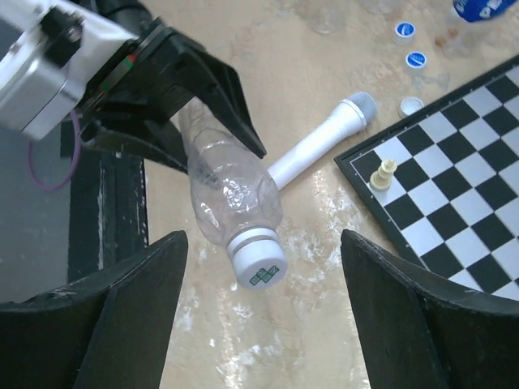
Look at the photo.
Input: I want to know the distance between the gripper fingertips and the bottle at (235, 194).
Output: The fingertips are 5.2 cm from the bottle at (235, 194).
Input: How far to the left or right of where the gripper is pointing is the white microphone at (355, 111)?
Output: From here, 11.5 cm to the right.
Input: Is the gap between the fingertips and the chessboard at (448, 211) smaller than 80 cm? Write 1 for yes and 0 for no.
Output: 1
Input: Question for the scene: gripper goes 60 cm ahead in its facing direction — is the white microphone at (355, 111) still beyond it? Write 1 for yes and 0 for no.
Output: 0
